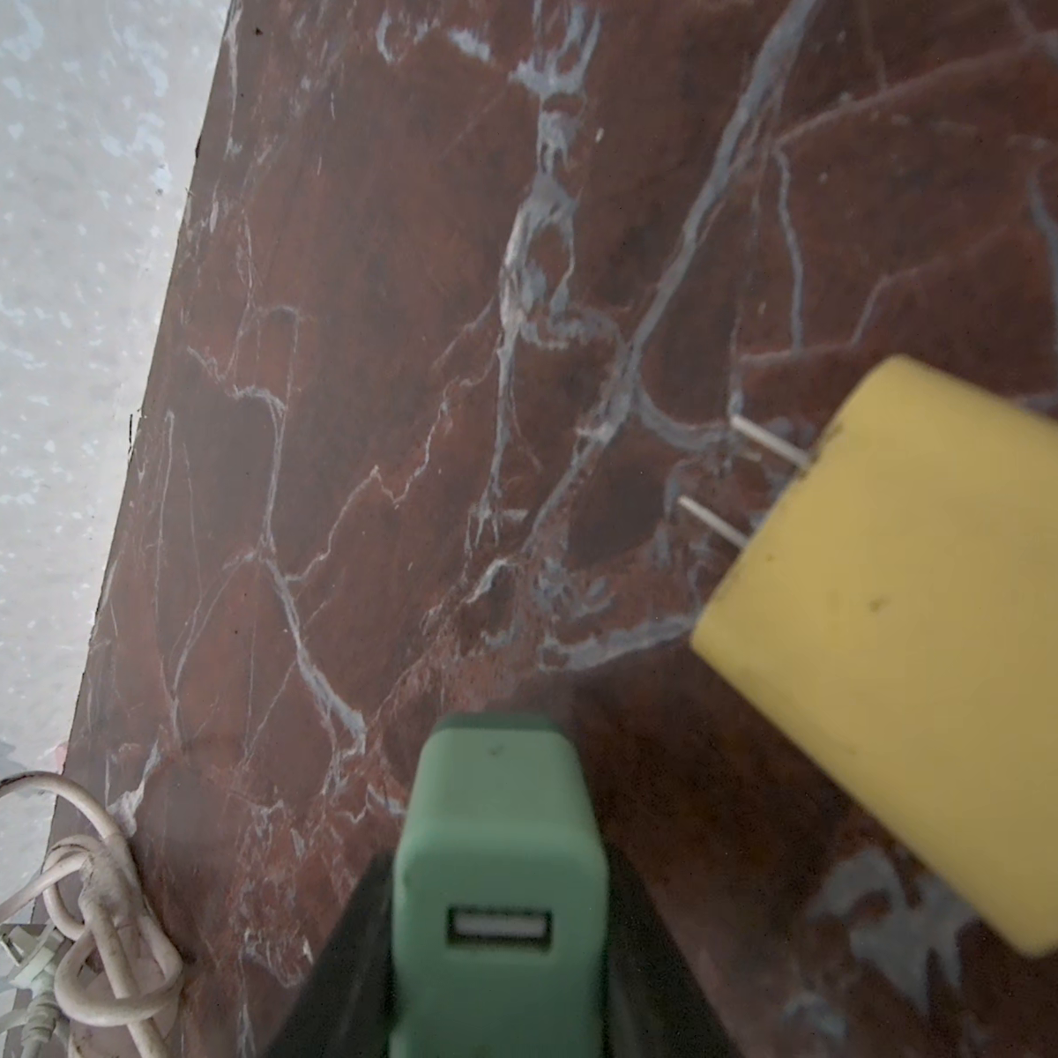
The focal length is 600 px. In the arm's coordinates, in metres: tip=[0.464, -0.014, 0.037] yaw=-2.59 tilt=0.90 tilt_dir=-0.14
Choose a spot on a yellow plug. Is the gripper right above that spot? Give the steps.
Yellow plug: pixel (1021, 661)
Spot straight below the gripper: (598, 819)
Error right in the picture ≈ 0.064 m
Error up in the picture ≈ 0.038 m
Picture right, in the arm's axes = (cos(yaw), sin(yaw)) = (cos(-2.59), sin(-2.59)) = (-0.852, -0.524)
Picture up, in the arm's axes = (-sin(yaw), cos(yaw)) = (0.524, -0.852)
Move = error right × picture right + error up × picture up = 0.064 × (-0.852, -0.524) + 0.038 × (0.524, -0.852) = (-0.035, -0.066) m
New position = tip + move = (0.464, -0.014) + (-0.035, -0.066) = (0.429, -0.080) m
Distance to move = √((-0.035)² + (-0.066)²) = 0.075 m
Lined up (within 0.02 m)? 0.075 ≥ 0.02, so no
